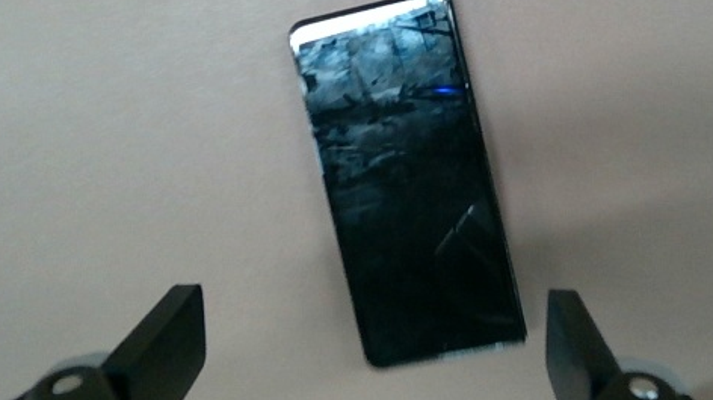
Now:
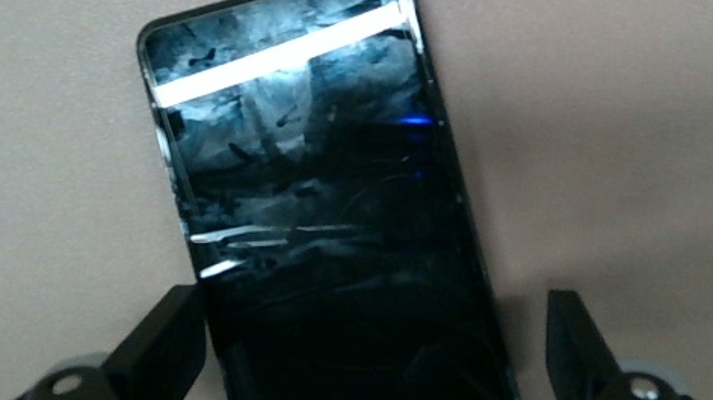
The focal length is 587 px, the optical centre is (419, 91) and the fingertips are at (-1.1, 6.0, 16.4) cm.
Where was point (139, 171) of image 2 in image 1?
[286, 111]
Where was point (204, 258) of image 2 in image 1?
[327, 161]
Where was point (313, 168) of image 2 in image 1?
[392, 109]
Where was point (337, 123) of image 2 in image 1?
[407, 84]
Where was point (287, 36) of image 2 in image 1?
[379, 33]
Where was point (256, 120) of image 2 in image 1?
[359, 80]
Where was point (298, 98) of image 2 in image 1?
[384, 69]
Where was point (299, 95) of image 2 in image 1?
[385, 67]
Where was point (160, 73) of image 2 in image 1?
[304, 52]
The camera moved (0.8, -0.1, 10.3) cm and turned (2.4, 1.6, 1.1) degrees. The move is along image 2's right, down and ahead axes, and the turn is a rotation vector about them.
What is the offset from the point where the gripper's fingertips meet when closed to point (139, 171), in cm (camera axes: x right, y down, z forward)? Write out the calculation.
Same point in image 1: (286, 111)
Lens distortion: small
Corrected for the turn = (286, 111) rotated by (-2.4, -1.6, -1.1) degrees = (269, 139)
Parallax in x = 269 - 139 = 130 px
Pixels from centre = 269 - 419 = -150 px
Depth = (focal length × move right - pixels from centre × move ahead) / parallax = (587 × 0.8 - (-150) × 10.3) / 130 = (469.6 - (-1545)) / 130 = 2014.6 / 130 = 15.5 cm
Right of the camera = (x - centre x) × depth / focal length = (139 - 419) × 15.5 / 587 = -7.4 cm
Down from the camera = (y - centre y) × depth / focal length = (171 - 91) × 15.5 / 587 = 2.1 cm
From the fingertips = (right, down, depth) - fingertips = (-7.4, 2.1, 15.5) - (-1.1, 6.0, 16.4) = (-6.3, -3.9, -0.9) cm
Is that point where the fingertips would close? no
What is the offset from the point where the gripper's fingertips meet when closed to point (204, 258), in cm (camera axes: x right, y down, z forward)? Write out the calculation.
Same point in image 1: (327, 161)
Lens distortion: small
Corrected for the turn = (327, 161) rotated by (-2.4, -1.6, -1.1) degrees = (311, 188)
Parallax in x = 311 - 204 = 107 px
Pixels from centre = 311 - 419 = -108 px
Depth = (focal length × move right - pixels from centre × move ahead) / parallax = (587 × 0.8 - (-108) × 10.3) / 107 = (469.6 - (-1112.4)) / 107 = 1582 / 107 = 14.8 cm
Right of the camera = (x - centre x) × depth / focal length = (204 - 419) × 14.8 / 587 = -5.4 cm
Down from the camera = (y - centre y) × depth / focal length = (258 - 91) × 14.8 / 587 = 4.2 cm
From the fingertips = (right, down, depth) - fingertips = (-5.4, 4.2, 14.8) - (-1.1, 6.0, 16.4) = (-4.3, -1.8, -1.6) cm
Is that point where the fingertips would close? no
